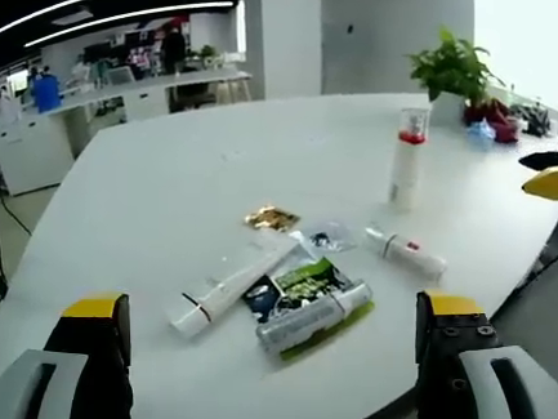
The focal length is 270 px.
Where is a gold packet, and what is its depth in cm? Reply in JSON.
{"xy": [271, 217], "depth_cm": 42.9}
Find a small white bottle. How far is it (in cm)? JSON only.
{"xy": [405, 249], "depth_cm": 30.3}
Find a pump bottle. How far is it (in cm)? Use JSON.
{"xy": [409, 157], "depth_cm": 37.6}
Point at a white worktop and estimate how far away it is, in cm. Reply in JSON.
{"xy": [213, 186], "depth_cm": 52.9}
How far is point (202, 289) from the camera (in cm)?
26.8
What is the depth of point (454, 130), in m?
0.823
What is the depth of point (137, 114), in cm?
218.8
